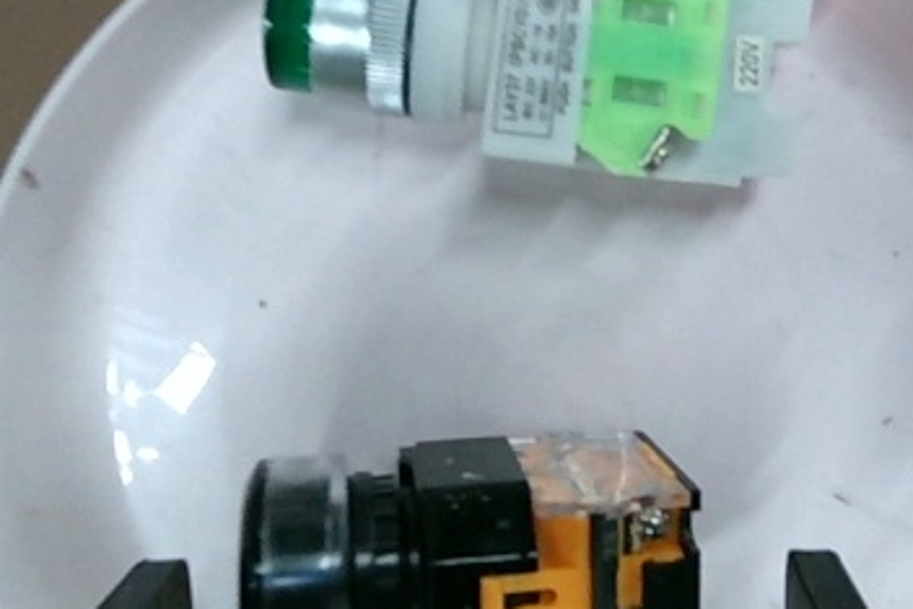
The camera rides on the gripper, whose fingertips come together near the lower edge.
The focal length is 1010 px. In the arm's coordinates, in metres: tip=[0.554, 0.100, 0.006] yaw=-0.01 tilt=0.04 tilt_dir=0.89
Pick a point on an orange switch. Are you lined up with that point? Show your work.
Orange switch: at (473, 563)
Going straight down, the gripper lands at: (494, 580)
Gap right in the picture ≈ -0.002 m
Gap up in the picture ≈ 0.011 m
Picture right, in the arm's axes = (cos(yaw), sin(yaw)) = (cos(-0.01), sin(-0.01)) = (1.000, -0.010)
Picture up, in the arm's axes = (-sin(yaw), cos(yaw)) = (0.010, 1.000)
Move = gap right × picture right + gap up × picture up = -0.002 × (1.000, -0.010) + 0.011 × (0.010, 1.000) = (-0.002, 0.011) m
Target = tip + move = (0.554, 0.100) + (-0.002, 0.011) = (0.552, 0.111) m
Distance to move = √((-0.002)² + 0.011²) = 0.011 m
Lined up (within 0.02 m)? 0.011 < 0.02, so yes
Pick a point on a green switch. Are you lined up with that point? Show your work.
Green switch: at (538, 53)
Going straight down, the gripper lands at: (494, 580)
Gap right in the picture ≈ 0.008 m
Gap up in the picture ≈ 0.085 m
Picture right, in the arm's axes = (cos(yaw), sin(yaw)) = (cos(-0.01), sin(-0.01)) = (1.000, -0.010)
Picture up, in the arm's axes = (-sin(yaw), cos(yaw)) = (0.010, 1.000)
Move = gap right × picture right + gap up × picture up = 0.008 × (1.000, -0.010) + 0.085 × (0.010, 1.000) = (0.009, 0.085) m
Target = tip + move = (0.554, 0.100) + (0.009, 0.085) = (0.563, 0.185) m
Distance to move = √(0.009² + 0.085²) = 0.085 m
Lined up (within 0.02 m)? 0.085 ≥ 0.02, so no
